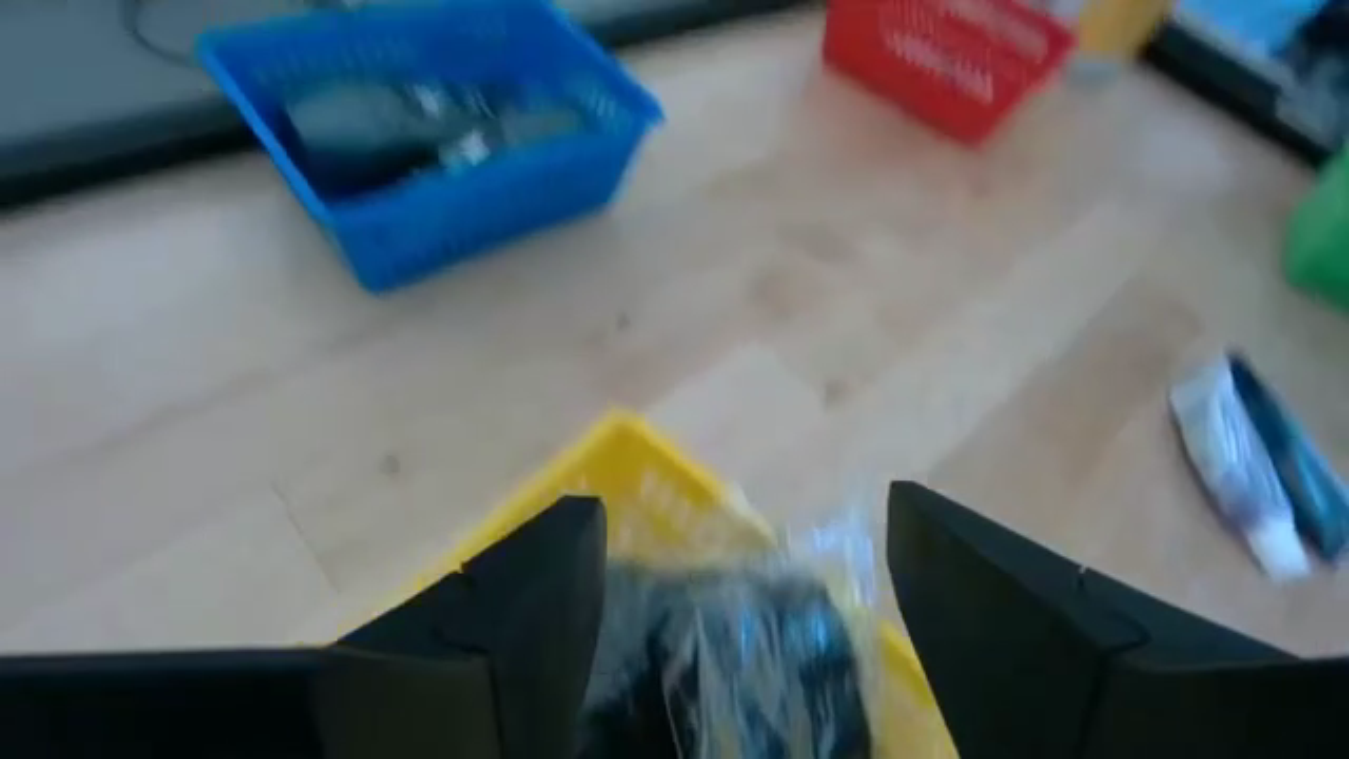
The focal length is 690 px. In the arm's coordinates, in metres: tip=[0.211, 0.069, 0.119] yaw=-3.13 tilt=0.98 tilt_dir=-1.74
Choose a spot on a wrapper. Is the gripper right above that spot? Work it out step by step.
Wrapper: at (738, 635)
Spot straight below the gripper: (634, 644)
Error right in the image ≈ 0.026 m
Error up in the image ≈ 0.002 m
Image right, in the arm's axes = (cos(yaw), sin(yaw)) = (cos(-3.13), sin(-3.13)) = (-1.000, -0.012)
Image up, in the arm's axes = (-sin(yaw), cos(yaw)) = (0.012, -1.000)
Move = error right * image right + error up * image up = 0.026 * (-1.000, -0.012) + 0.002 * (0.012, -1.000) = (-0.026, -0.002) m
Target = tip + move = (0.211, 0.069) + (-0.026, -0.002) = (0.185, 0.067) m
Distance to move = sqrt((-0.026)^2 + (-0.002)^2) = 0.026 m
Lined up (within 0.02 m)? 0.026 >= 0.02, so no
